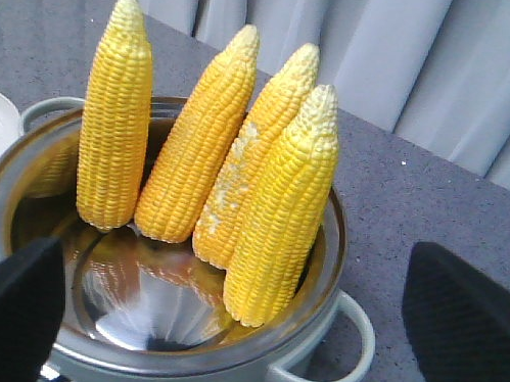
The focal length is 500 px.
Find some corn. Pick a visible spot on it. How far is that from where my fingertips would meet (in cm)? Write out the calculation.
Where the fingertips would meet: at (240, 277), depth ≈ 12.0 cm
Corn: at (190, 141), depth ≈ 38.6 cm
Forward = object depth - fingertip depth = 38.6 - 12.0 = 26.6 cm
Right of the fingertips ≈ -3.8 cm
Down from the fingertips ≈ -3.8 cm
Total distance = √(forward² + right² + down²) = √(26.6² + (-3.8)² + (-3.8)²) = 27.1 cm
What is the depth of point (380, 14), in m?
0.618
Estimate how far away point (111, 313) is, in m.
0.368
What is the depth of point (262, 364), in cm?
27.3
